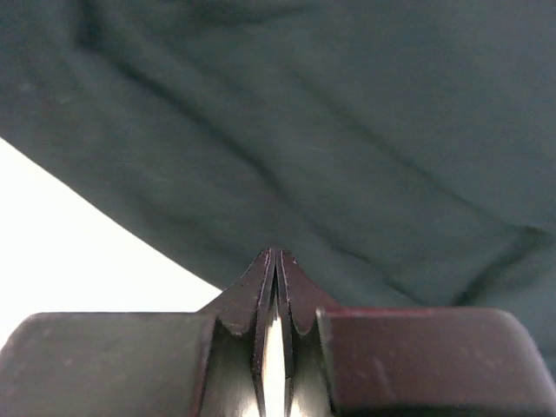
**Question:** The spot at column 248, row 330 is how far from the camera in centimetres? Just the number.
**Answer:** 6.3

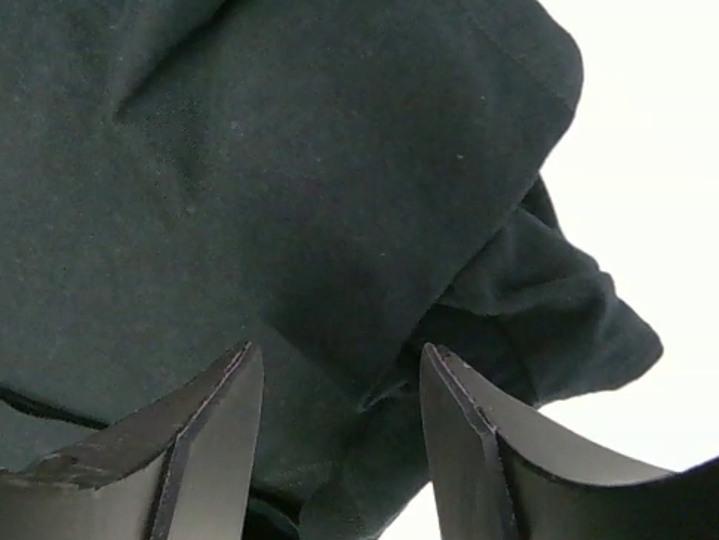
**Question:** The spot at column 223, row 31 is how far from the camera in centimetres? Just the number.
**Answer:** 13.9

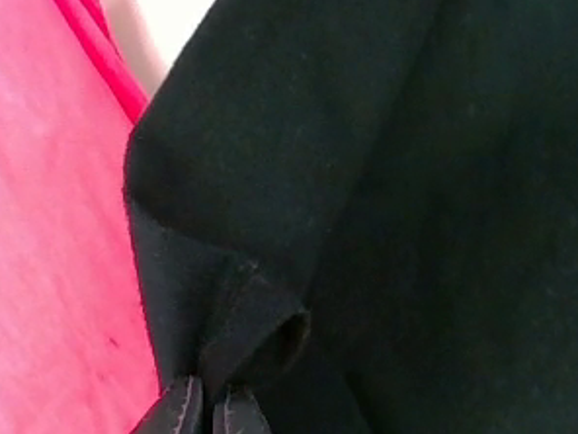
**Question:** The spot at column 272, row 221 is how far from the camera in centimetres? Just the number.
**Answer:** 19.3

